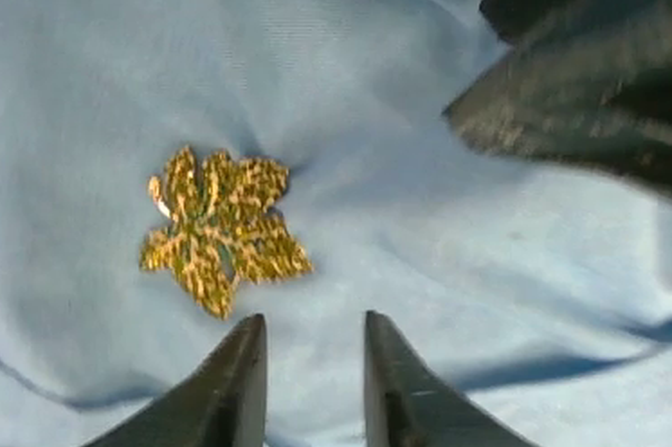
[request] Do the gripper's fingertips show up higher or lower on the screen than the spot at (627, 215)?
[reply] The gripper's fingertips are lower in the 2D image.
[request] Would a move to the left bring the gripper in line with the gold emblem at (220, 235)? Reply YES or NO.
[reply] YES
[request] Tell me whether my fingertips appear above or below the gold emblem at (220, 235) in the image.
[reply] The fingertips appear below the gold emblem at (220, 235) in the image.
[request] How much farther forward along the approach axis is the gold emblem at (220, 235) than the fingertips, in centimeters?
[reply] Looks like 3.4cm.
